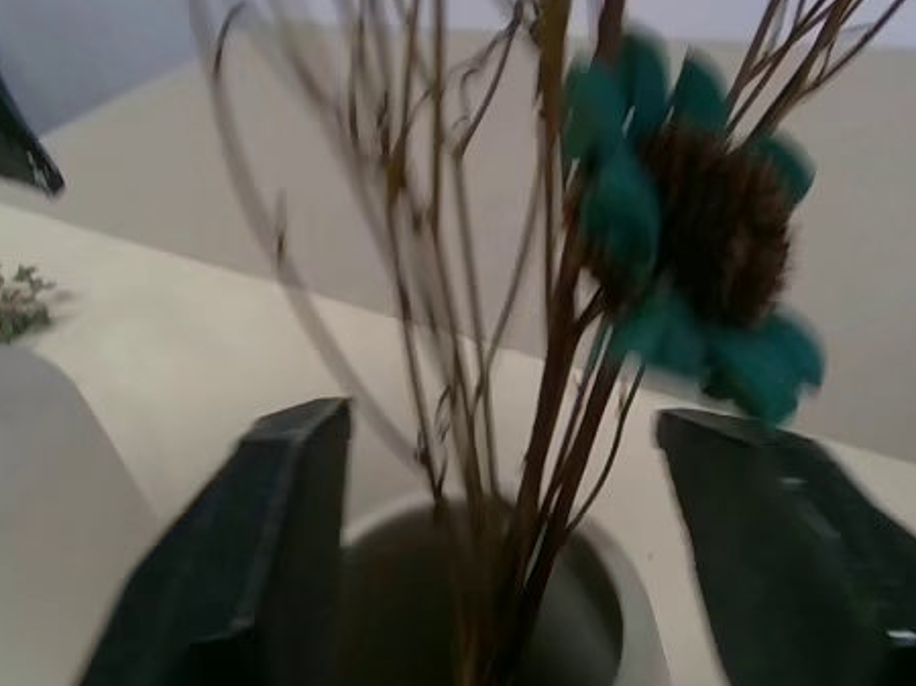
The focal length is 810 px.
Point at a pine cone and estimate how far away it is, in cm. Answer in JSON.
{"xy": [727, 208], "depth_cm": 9.5}
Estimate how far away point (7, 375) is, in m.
0.23
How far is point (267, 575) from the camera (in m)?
0.06
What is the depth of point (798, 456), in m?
0.08
